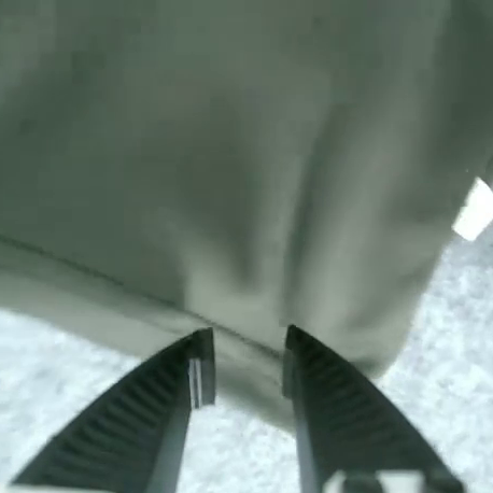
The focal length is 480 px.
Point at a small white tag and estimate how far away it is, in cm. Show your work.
Location: (479, 209)
Opposite edges: (453, 230), (492, 192)
Apparent size = sqrt((492 - 453)^2 + (230 - 192)^2) = 54 px
Actual size ≈ 1.6 cm
Distance = focal length * actual size / apparent size = 480 * 1.6 / 54 = 14.2 cm
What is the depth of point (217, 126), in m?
0.12
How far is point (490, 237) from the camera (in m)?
0.15
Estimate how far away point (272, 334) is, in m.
0.15
